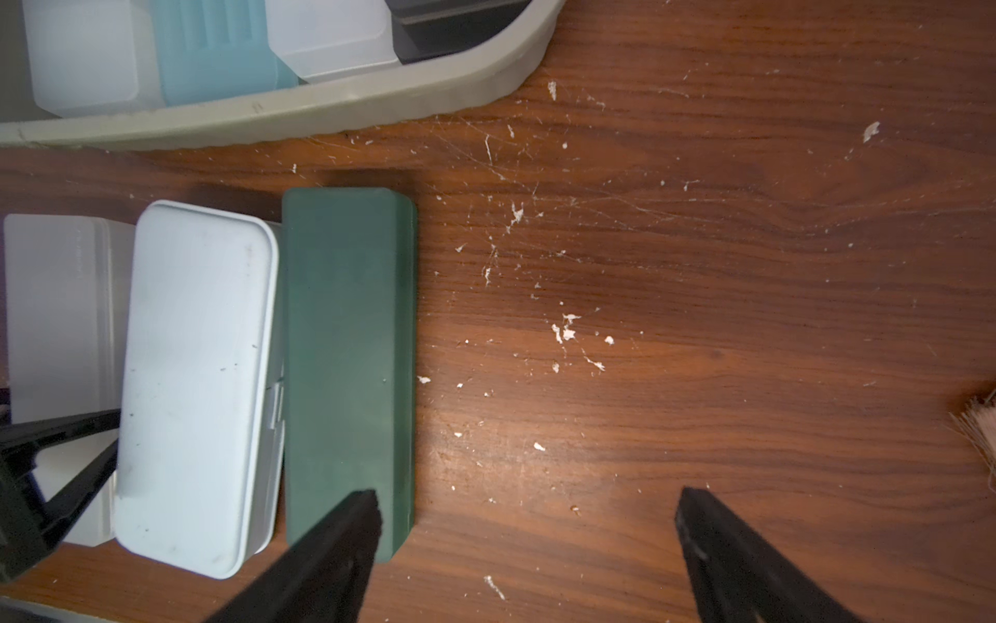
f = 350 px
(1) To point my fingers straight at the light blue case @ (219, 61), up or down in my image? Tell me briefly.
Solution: Shift up.
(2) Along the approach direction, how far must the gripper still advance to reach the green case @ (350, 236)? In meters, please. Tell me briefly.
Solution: 0.127 metres in the pointing direction.
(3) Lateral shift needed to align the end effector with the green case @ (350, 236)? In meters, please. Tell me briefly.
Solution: Approximately 0.090 metres to the left.
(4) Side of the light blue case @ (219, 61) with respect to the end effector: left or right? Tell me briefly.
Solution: Left, as far as I can tell.
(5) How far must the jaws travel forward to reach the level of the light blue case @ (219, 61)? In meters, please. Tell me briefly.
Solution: Looks like 0.177 metres.
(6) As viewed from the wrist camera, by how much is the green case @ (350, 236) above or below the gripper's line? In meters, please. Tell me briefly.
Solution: Approximately 0.037 metres up.
